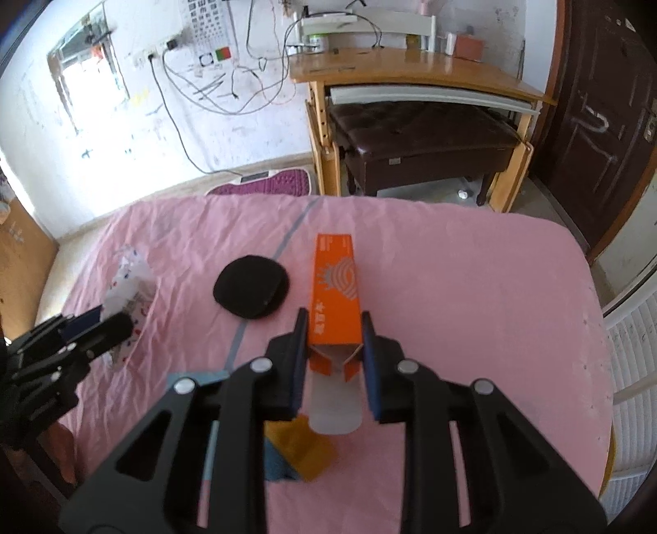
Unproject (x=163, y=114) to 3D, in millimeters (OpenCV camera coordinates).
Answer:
(-1009, -860, 1062)

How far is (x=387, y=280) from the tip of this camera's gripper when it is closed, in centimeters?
6.2

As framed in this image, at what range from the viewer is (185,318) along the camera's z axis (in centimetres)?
16.6

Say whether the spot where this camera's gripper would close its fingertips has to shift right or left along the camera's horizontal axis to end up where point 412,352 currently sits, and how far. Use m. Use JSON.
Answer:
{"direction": "right", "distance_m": 0.048}

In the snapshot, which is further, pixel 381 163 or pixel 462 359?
pixel 381 163

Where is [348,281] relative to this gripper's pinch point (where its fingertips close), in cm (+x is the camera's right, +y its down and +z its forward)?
(0.7, -2.5, 0.2)

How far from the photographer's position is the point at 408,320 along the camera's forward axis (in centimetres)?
15.6

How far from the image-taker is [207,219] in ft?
0.743

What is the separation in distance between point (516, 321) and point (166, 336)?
26.1 centimetres

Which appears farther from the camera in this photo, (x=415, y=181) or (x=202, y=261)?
(x=415, y=181)

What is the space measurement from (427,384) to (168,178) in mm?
1897

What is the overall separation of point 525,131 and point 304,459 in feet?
4.602

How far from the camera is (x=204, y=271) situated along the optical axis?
0.191 meters

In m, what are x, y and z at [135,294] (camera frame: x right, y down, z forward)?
(-0.127, 0.023, 0.124)

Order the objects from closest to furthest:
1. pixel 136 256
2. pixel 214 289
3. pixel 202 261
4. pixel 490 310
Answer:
pixel 136 256 < pixel 490 310 < pixel 214 289 < pixel 202 261

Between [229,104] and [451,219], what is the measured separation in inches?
56.33

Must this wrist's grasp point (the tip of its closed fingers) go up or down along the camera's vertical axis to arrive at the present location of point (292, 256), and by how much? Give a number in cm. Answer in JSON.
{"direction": "up", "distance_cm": 3.9}

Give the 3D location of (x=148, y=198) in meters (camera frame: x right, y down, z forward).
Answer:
(-1.385, -0.456, 1.480)

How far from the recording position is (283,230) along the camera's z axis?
208 millimetres

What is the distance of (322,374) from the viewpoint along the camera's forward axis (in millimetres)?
105

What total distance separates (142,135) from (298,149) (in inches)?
41.80

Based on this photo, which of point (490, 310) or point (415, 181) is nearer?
point (490, 310)

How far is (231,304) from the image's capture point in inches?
6.44

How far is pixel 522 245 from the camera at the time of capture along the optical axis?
17.9 centimetres

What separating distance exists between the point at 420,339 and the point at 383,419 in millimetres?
91

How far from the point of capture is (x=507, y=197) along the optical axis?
44.03 inches

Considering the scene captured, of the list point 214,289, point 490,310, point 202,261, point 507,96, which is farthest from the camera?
point 507,96
